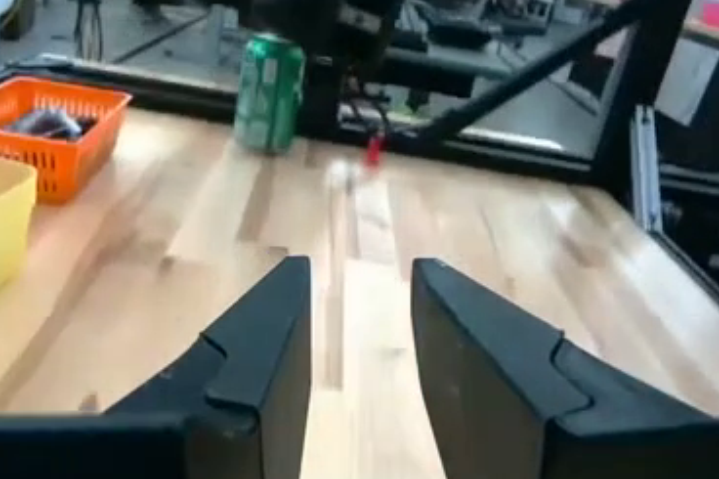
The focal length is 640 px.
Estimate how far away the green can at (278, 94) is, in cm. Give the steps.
True span ≈ 6.3 cm
Endpoints: (240, 89), (300, 97)
Apparent span = sqrt((300 - 240)^2 + (97 - 89)^2) = 61 px
Distance from the camera = focal length * true span / apparent span = 640 * 6.3 / 61 = 66.1 cm
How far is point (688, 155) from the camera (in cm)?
383.6
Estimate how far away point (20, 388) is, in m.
0.317
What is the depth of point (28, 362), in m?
0.334
